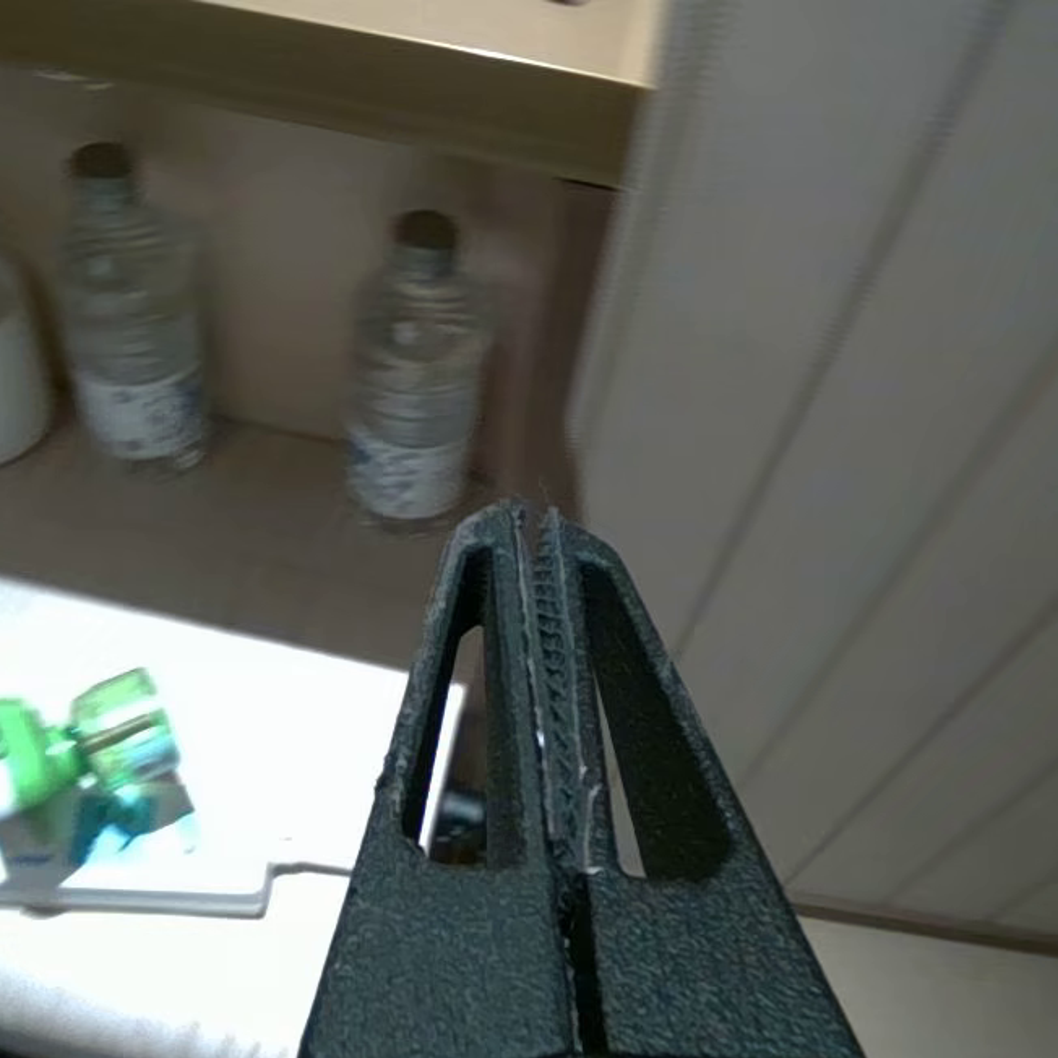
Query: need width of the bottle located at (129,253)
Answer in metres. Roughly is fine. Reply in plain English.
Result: 0.07 metres or so.
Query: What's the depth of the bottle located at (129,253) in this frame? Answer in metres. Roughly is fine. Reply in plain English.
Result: Approximately 0.54 metres.
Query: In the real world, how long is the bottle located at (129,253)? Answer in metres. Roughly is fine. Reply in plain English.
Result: around 0.19 metres
